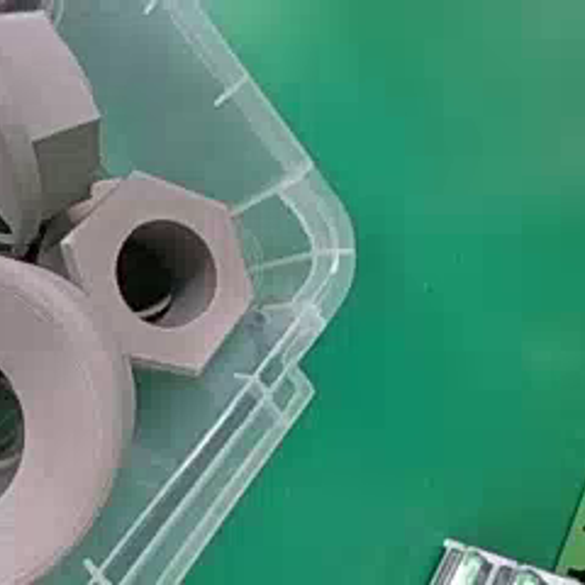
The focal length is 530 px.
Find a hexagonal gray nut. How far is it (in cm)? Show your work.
Position in the image: (152, 223)
Endpoints: (100, 205), (227, 332)
Apparent span = √((227 - 100)² + (332 - 205)²) = 180 px
True span ≈ 8.4 cm
Distance = focal length · true span / apparent span = 530 · 8.4 / 180 = 24.7 cm
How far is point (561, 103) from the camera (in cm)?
63.6
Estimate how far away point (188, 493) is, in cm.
20.2
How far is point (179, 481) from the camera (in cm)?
20.0
